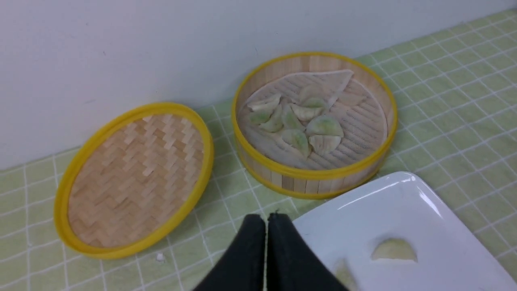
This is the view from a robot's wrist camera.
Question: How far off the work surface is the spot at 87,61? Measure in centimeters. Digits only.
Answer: 15.7

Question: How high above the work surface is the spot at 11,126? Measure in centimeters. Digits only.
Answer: 8.2

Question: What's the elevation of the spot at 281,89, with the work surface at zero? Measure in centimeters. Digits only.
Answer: 3.1

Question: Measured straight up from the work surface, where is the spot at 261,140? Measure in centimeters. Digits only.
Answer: 4.8

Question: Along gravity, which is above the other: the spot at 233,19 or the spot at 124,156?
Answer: spot at 233,19

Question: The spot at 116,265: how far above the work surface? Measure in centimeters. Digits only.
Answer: 0.0

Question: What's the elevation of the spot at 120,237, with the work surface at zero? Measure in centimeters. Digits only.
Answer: 3.6

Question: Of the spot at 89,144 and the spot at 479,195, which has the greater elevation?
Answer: spot at 89,144

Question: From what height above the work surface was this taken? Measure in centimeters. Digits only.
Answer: 49.3

